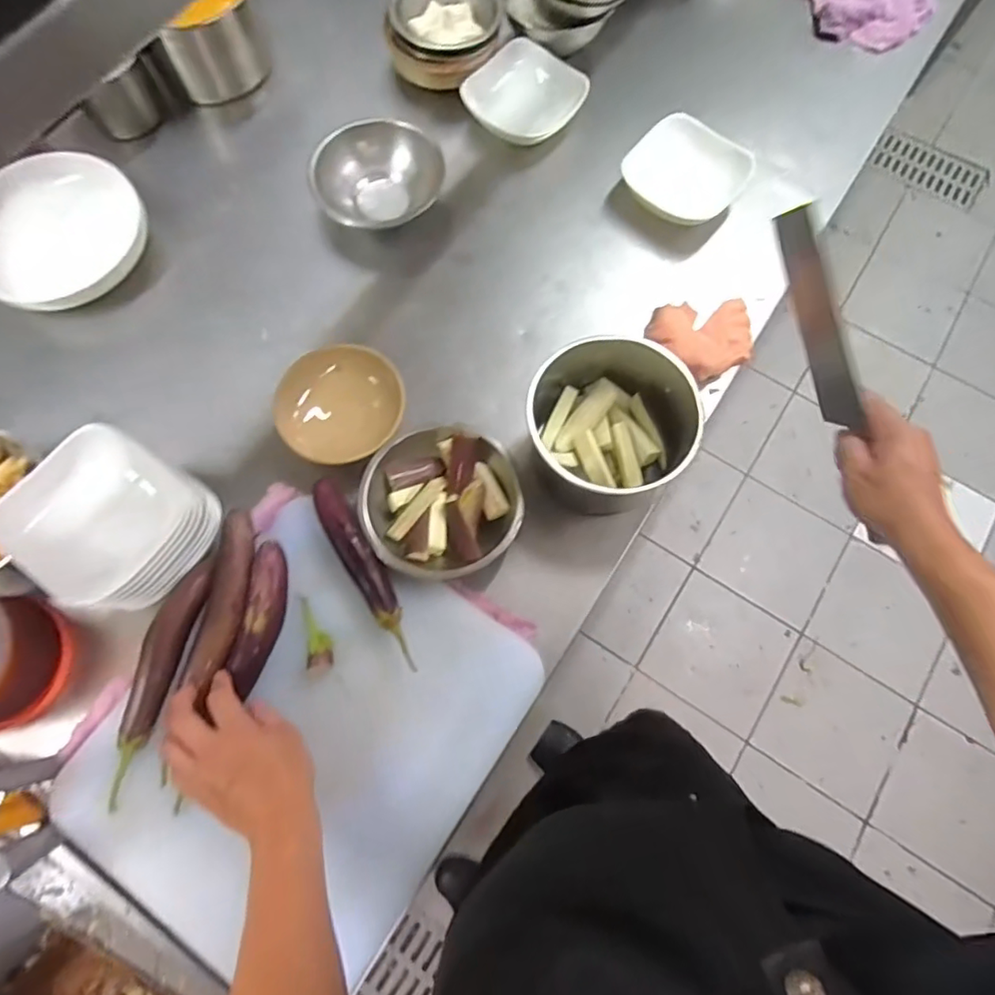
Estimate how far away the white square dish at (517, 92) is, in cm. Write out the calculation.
Endpoints: (484, 63), (566, 125)
True span ≈ 14.6 cm
Span in pixels = sqrt((566 - 484)^2 + (125 - 63)^2) = 103 px
Focal length ≈ 580 px
Depth = focal length * true span / span in pixels = 580 * 14.6 / 103 = 82.2 cm
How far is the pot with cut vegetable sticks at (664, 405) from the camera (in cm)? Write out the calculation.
Endpoints: (611, 335), (611, 515)
True span ≈ 20.3 cm
Span in pixels = 515 - 335 = 180 px
Depth = focal length * true span / span in pixels = 580 * 20.3 / 180 = 65.4 cm
